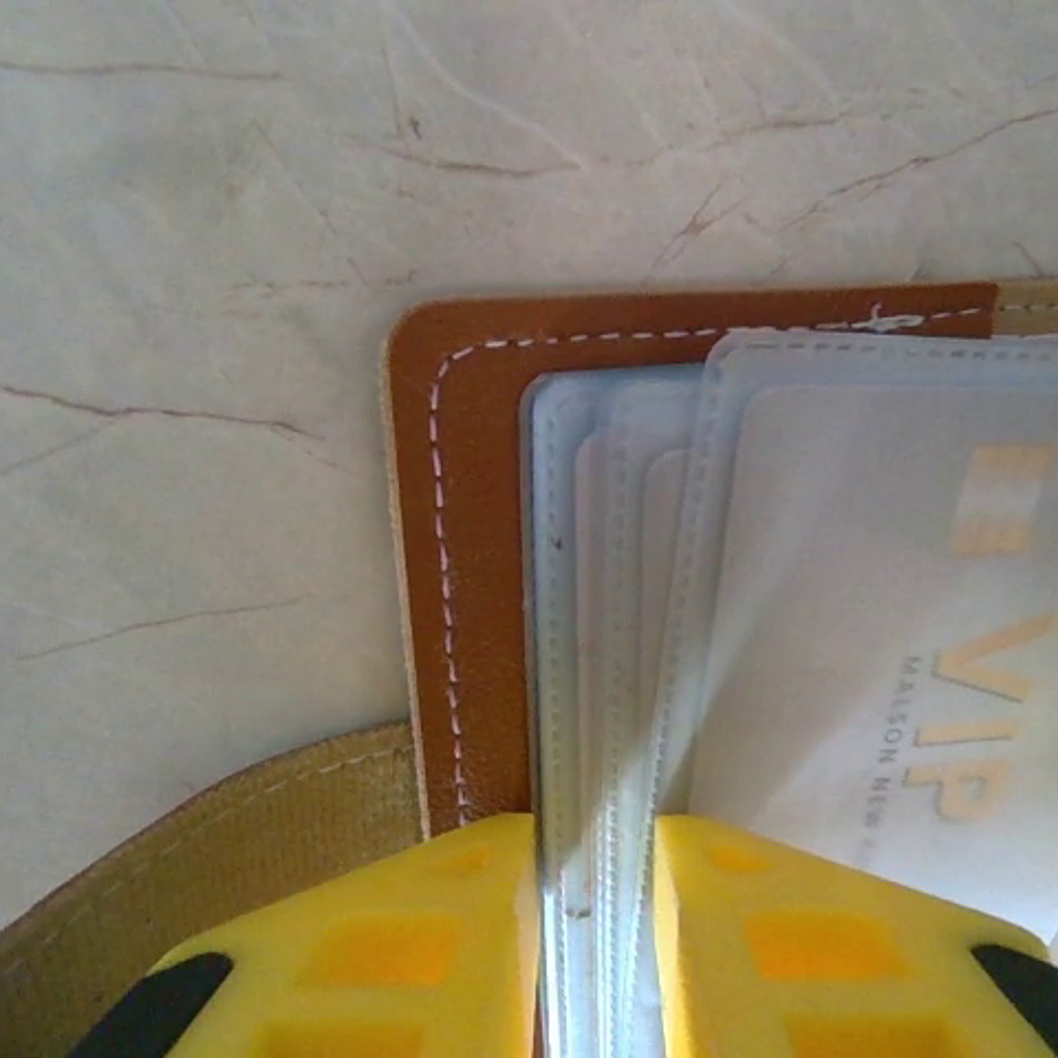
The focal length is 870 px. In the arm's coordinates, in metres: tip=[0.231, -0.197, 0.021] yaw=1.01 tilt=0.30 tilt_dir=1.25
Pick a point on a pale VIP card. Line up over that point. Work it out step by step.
Pale VIP card: pixel (957, 563)
Spot straight below the gripper: (596, 859)
Error right in the image ~ 0.033 m
Error up in the image ~ 0.034 m
Image right, in the arm's axes = (cos(yaw), sin(yaw)) = (cos(1.01), sin(1.01)) = (0.532, 0.847)
Image up, in the arm's axes = (-sin(yaw), cos(yaw)) = (-0.847, 0.532)
Move = error right * image right + error up * image up = 0.033 * (0.532, 0.847) + 0.034 * (-0.847, 0.532) = (-0.011, 0.046) m
Goal = tip + move = (0.231, -0.197) + (-0.011, 0.046) = (0.220, -0.151) m
Distance to move = sqrt((-0.011)**2 + 0.046**2) = 0.047 m
Lined up already (within 0.02 m)? 0.047 >= 0.02, so no
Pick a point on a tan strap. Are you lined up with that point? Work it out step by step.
Tan strap: pixel (329, 805)
Spot straight below the gripper: (596, 859)
Error right in the image ~ -0.027 m
Error up in the image ~ 0.010 m
Image right, in the arm's axes = (cos(yaw), sin(yaw)) = (cos(1.01), sin(1.01)) = (0.532, 0.847)
Image up, in the arm's axes = (-sin(yaw), cos(yaw)) = (-0.847, 0.532)
Move = error right * image right + error up * image up = -0.027 * (0.532, 0.847) + 0.010 * (-0.847, 0.532) = (-0.023, -0.018) m
Goal = tip + move = (0.231, -0.197) + (-0.023, -0.018) = (0.208, -0.215) m
Distance to move = sqrt((-0.023)**2 + (-0.018)**2) = 0.029 m
Lined up (within 0.02 m)? 0.029 >= 0.02, so no
